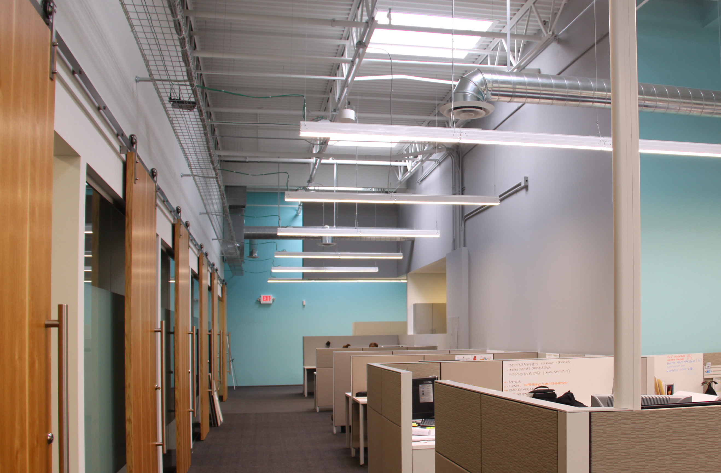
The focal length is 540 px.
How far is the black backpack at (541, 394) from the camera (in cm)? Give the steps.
Edge pixels: (529, 392), (556, 398)
Real size ~ 21.7 cm
Apparent size = sqrt((556 - 529)**2 + (398 - 392)**2) = 28 px
Distance from the camera = focal length * real size / apparent size = 540 * 21.7 / 28 = 418.5 cm
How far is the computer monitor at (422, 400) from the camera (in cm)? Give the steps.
Edge pixels: (424, 377), (424, 418)
Real size ~ 34.3 cm
Apparent size = 418 - 377 = 41 px
Distance from the camera = focal length * real size / apparent size = 540 * 34.3 / 41 = 451.8 cm
